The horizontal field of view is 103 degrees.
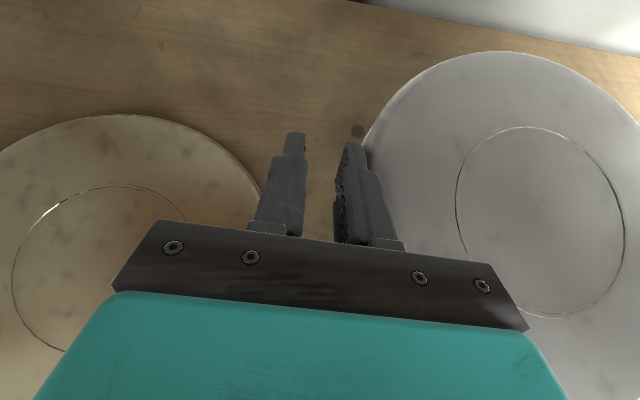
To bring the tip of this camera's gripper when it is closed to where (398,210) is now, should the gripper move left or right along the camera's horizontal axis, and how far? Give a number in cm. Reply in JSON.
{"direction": "right", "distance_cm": 4.2}

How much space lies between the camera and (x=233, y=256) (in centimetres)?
6.0

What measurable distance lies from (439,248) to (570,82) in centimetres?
15.4

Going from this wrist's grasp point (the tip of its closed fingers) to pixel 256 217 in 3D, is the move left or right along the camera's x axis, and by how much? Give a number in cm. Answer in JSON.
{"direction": "left", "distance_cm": 2.2}

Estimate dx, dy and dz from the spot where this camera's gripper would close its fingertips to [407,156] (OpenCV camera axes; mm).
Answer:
(49, 0, -6)

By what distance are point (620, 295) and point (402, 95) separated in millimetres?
174

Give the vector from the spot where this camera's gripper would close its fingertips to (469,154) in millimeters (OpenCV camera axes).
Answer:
(88, -2, -1)

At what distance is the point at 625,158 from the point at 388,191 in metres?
0.168

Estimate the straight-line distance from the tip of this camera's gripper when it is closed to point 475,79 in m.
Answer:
0.112

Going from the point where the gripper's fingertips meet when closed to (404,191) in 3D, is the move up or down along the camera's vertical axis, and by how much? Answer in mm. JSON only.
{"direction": "down", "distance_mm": 20}

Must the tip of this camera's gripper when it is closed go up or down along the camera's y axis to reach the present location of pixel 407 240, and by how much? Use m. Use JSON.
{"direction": "down", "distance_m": 0.047}

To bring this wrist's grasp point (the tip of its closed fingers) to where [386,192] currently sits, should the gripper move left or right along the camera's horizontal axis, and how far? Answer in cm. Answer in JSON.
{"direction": "right", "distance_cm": 3.6}

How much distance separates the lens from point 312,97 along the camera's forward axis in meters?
0.251

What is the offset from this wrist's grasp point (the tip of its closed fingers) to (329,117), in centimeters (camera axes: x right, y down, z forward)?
(0.8, -5.6, 9.8)

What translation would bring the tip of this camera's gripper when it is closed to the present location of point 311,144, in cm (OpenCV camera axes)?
(-0.9, -2.8, 9.1)

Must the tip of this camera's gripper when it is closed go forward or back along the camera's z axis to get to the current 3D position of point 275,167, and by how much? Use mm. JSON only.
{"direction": "back", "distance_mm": 43}

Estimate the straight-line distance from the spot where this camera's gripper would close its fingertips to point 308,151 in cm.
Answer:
9.2

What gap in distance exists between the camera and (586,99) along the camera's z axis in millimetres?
172

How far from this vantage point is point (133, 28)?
0.238m

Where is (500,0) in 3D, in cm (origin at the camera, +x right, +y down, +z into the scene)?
(19.3, -21.3, 27.1)
